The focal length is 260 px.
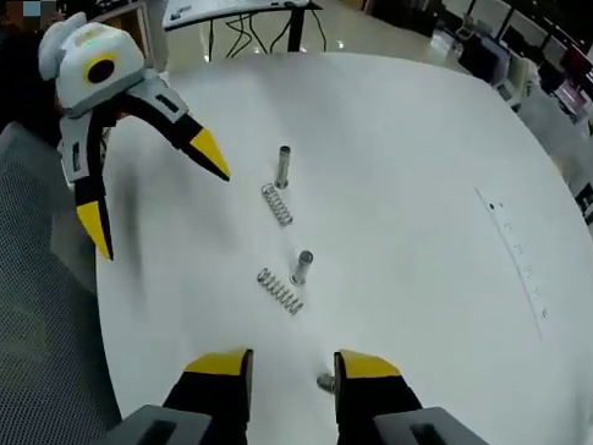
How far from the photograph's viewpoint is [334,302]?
0.251m

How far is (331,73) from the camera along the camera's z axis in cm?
47.7

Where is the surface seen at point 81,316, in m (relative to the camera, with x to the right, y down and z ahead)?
(-0.243, 0.101, 0.203)

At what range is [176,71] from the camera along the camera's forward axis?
0.439 m

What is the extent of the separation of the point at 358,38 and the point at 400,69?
9.358ft

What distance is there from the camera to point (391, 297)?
0.260 meters

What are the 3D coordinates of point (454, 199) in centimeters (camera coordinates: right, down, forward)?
(24.3, -3.8, 34.6)

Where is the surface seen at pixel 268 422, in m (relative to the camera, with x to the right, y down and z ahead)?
(-0.024, 0.182, 0.184)

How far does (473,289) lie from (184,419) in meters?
0.351

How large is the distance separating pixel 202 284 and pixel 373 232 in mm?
200

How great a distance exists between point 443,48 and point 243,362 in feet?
17.637

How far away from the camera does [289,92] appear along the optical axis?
420 mm

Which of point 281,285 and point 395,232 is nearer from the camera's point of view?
point 281,285

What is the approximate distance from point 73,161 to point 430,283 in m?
0.383

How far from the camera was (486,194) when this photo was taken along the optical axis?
1.209 ft

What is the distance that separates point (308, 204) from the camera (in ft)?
1.000

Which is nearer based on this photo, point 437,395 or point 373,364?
point 373,364

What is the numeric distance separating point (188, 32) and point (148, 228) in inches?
127.22

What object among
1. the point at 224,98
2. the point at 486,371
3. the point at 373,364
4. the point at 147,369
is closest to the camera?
the point at 373,364

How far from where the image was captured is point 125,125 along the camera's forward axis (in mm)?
347

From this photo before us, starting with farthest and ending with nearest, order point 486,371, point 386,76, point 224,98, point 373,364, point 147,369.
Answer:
1. point 386,76
2. point 224,98
3. point 486,371
4. point 147,369
5. point 373,364

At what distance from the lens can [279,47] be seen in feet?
6.602

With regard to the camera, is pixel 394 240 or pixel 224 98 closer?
pixel 394 240
